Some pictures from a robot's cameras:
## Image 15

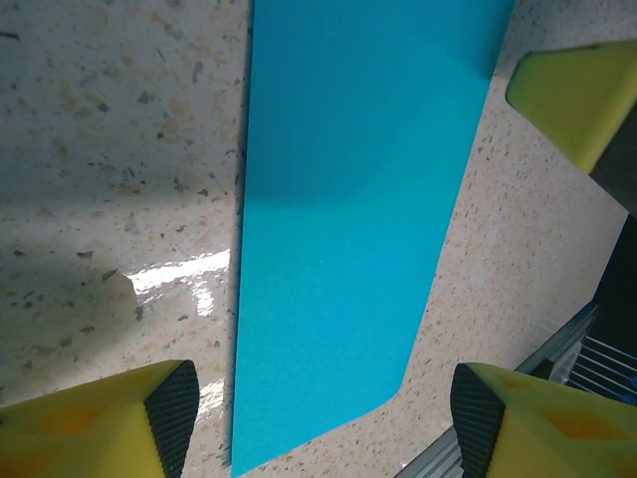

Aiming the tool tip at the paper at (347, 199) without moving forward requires 0.8 centimetres to the right and 2.2 centimetres up.
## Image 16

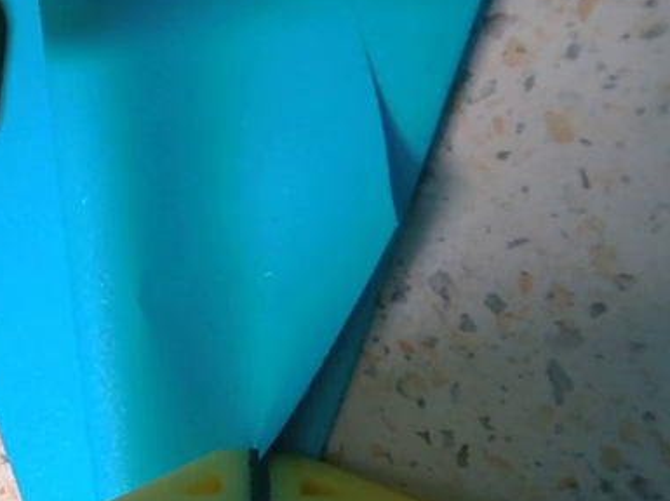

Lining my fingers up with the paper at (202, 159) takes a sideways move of 0.8 centimetres to the left.
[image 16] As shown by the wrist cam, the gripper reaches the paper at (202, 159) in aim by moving up.
